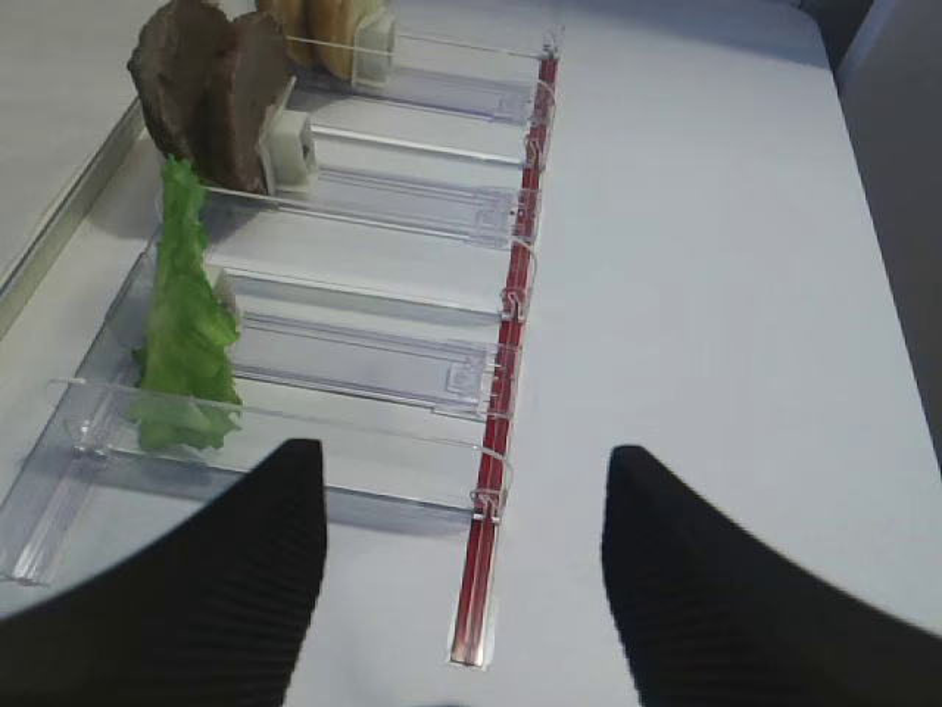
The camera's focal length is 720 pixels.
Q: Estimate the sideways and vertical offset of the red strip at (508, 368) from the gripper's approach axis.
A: It's 0.018 meters right and 0.075 meters down in the gripper's frame.
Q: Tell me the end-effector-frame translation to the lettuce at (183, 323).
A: In the end effector's own frame, reaching the lettuce at (183, 323) takes a move of 0.104 meters left, 0.025 meters down and 0.139 meters forward.
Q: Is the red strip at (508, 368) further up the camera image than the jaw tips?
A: Yes.
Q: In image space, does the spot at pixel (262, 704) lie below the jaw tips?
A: Yes.
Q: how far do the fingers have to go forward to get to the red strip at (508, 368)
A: About 0.208 meters, forward only.
